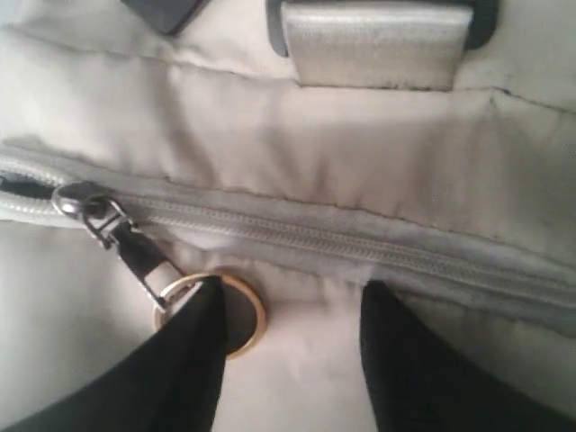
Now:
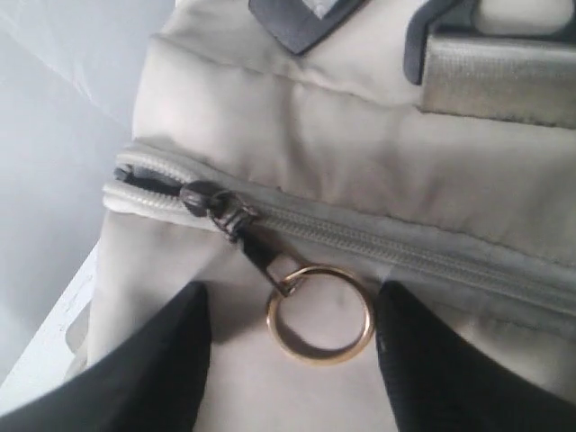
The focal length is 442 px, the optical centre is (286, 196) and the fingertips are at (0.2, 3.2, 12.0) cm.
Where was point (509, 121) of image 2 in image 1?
[386, 89]
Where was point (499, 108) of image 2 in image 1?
[373, 76]
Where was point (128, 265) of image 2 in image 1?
[14, 277]
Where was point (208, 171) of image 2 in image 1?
[83, 169]
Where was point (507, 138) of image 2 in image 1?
[385, 107]
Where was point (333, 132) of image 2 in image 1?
[216, 114]
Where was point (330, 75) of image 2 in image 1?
[207, 53]
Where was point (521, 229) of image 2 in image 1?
[412, 200]
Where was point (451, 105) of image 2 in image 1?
[326, 77]
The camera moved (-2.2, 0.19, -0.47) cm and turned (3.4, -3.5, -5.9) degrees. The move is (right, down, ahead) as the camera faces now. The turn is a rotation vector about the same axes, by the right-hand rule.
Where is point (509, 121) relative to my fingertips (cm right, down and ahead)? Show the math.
Same point in image 1: (386, 89)
Lens distortion: small
Corrected for the turn = (386, 89) rotated by (-3.4, 3.5, 5.9) degrees = (423, 127)
Parallax in x = 423 - 509 = -86 px
Pixels from centre = 423 - 286 = 137 px
Depth = (focal length · move right - pixels from centre · move ahead) / parallax = (442 · (-2.2) - 137 · (-0.47)) / (-86) = (-972.4 - (-64.39)) / (-86) = -908.01 / (-86) = 10.6 cm
Right of the camera = (x - centre x) · depth / focal length = (509 - 286) · 10.6 / 442 = 5.3 cm
Down from the camera = (y - centre y) · depth / focal length = (121 - 196) · 10.6 / 442 = -1.8 cm
Offset = (right, down, depth) - fingertips = (5.3, -1.8, 10.6) - (0.2, 3.2, 12.0) = (5.1, -5.0, -1.4) cm
Between the fingers? no
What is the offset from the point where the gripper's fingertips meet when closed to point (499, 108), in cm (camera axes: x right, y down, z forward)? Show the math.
Same point in image 1: (373, 76)
Lens distortion: small
Corrected for the turn = (373, 76) rotated by (-3.4, 3.5, 5.9) degrees = (411, 113)
Parallax in x = 411 - 499 = -88 px
Pixels from centre = 411 - 286 = 125 px
Depth = (focal length · move right - pixels from centre · move ahead) / parallax = (442 · (-2.2) - 125 · (-0.47)) / (-88) = (-972.4 - (-58.75)) / (-88) = -913.65 / (-88) = 10.4 cm
Right of the camera = (x - centre x) · depth / focal length = (499 - 286) · 10.4 / 442 = 5.0 cm
Down from the camera = (y - centre y) · depth / focal length = (108 - 196) · 10.4 / 442 = -2.1 cm
Offset = (right, down, depth) - fingertips = (5.0, -2.1, 10.4) - (0.2, 3.2, 12.0) = (4.8, -5.3, -1.6) cm
Between the fingers? no
